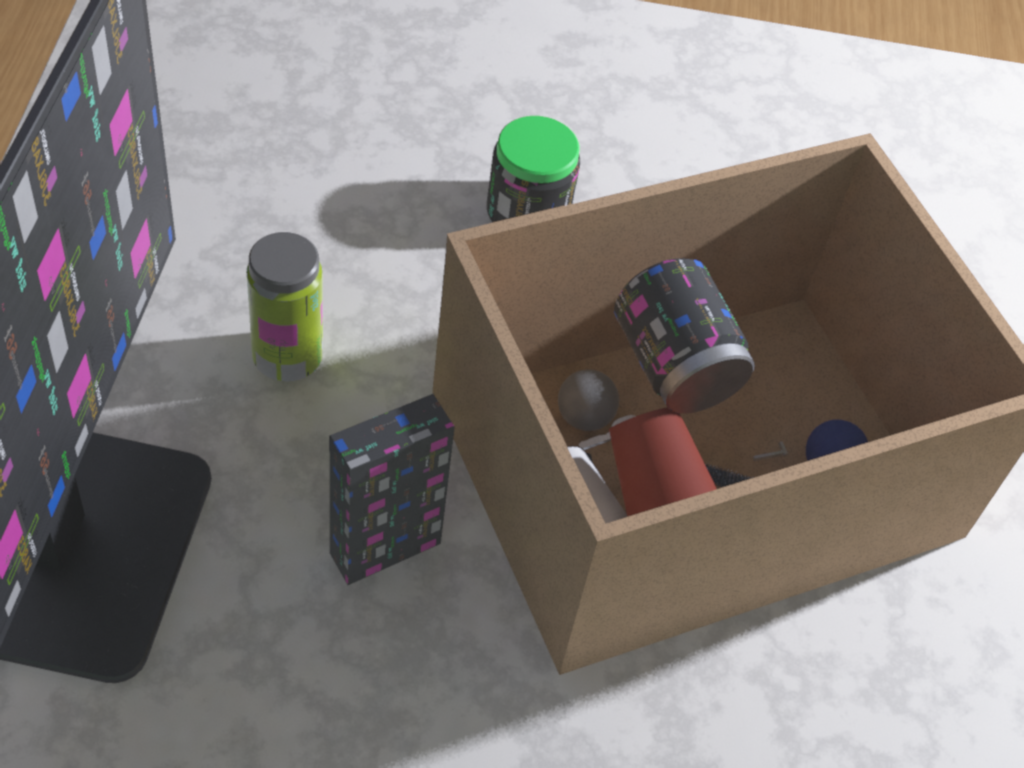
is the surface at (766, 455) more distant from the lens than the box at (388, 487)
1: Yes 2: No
1

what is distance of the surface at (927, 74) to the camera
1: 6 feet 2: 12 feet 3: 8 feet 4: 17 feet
1

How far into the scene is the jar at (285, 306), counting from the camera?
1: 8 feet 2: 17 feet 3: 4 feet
3

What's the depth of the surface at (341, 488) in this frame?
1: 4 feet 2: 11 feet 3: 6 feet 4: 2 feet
1

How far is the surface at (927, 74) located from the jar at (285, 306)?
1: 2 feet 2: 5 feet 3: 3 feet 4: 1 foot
3

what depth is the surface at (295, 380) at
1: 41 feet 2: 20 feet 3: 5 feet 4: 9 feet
3

